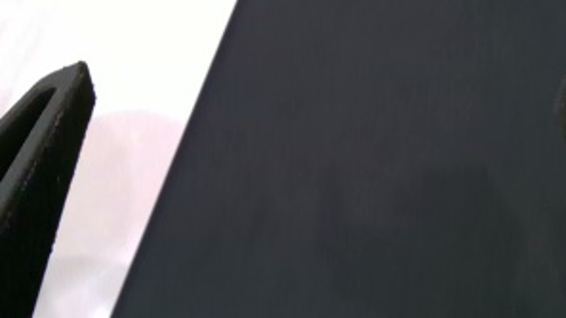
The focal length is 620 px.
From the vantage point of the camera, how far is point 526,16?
0.480 meters

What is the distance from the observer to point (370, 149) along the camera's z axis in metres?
0.452

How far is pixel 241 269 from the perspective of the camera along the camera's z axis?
42.8 cm

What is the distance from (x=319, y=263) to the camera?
1.379 feet

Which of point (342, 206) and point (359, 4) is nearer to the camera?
point (342, 206)

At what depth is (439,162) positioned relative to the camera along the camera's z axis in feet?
1.435

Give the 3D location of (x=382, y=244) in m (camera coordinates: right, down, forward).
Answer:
(0.066, 0.056, 0.418)

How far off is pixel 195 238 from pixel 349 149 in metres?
0.128

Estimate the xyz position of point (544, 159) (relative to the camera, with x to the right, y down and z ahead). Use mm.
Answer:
(178, -1, 424)

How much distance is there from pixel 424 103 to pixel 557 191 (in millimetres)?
110

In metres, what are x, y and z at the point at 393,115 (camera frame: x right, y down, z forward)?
(0.082, -0.033, 0.460)

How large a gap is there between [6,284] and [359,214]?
358mm

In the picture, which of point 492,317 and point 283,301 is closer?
point 492,317

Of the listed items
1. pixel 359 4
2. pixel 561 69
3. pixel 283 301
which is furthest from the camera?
pixel 359 4

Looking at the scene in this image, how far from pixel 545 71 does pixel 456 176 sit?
0.359 feet

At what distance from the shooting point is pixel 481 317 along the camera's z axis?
387 mm

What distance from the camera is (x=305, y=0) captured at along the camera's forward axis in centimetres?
52.6

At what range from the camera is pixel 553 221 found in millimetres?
404

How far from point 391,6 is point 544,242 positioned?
0.732 feet

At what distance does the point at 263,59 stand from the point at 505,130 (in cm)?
19.6

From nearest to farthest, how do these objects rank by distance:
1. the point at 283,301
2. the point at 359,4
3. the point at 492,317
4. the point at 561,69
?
the point at 492,317 → the point at 283,301 → the point at 561,69 → the point at 359,4

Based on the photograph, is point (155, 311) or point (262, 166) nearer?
point (155, 311)

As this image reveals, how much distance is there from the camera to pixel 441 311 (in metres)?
0.393
